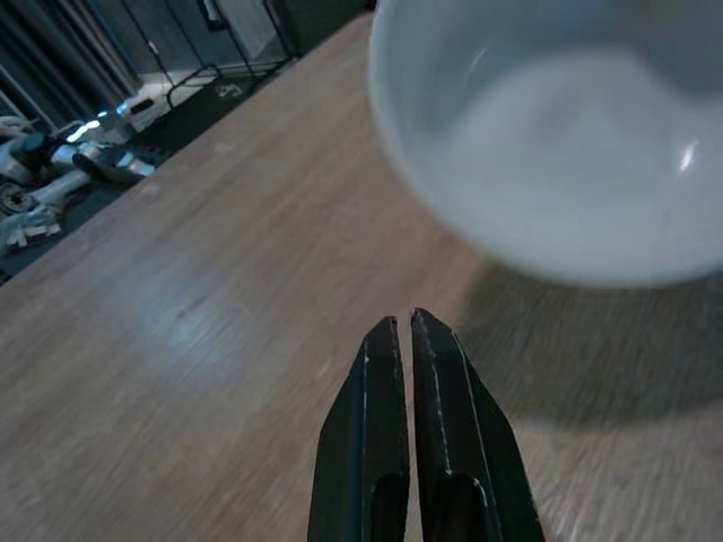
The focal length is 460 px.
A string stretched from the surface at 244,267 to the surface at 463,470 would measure 23.8 centimetres.
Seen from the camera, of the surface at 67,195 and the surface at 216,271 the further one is the surface at 67,195.
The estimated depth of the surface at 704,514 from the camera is 12.5 centimetres.
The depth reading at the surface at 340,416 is 7.6 centimetres.
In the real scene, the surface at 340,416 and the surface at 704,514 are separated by 11.6 centimetres, point to point.
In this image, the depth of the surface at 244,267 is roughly 28.3 centimetres.
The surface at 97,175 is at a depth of 111.3 centimetres.
